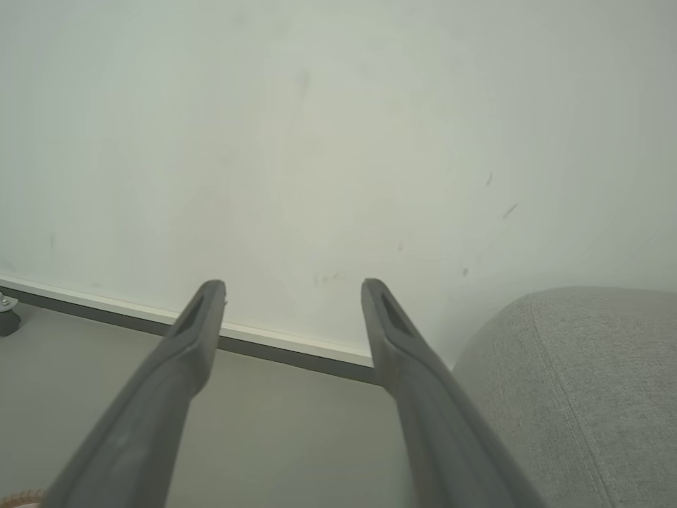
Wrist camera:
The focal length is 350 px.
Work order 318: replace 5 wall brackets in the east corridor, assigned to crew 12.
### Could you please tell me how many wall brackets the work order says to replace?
The work order says to replace 5 wall brackets.

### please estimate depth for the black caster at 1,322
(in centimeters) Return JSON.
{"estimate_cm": 63.3}

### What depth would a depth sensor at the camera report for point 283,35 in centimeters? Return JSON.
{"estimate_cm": 41.0}

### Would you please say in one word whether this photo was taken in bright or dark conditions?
Bright

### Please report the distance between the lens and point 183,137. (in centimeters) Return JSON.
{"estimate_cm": 48.8}

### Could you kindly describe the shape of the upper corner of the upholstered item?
Its upper corner is smoothly rounded.

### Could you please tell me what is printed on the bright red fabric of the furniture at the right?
The fabric on the right is actually plain grey, with no print visible on it.

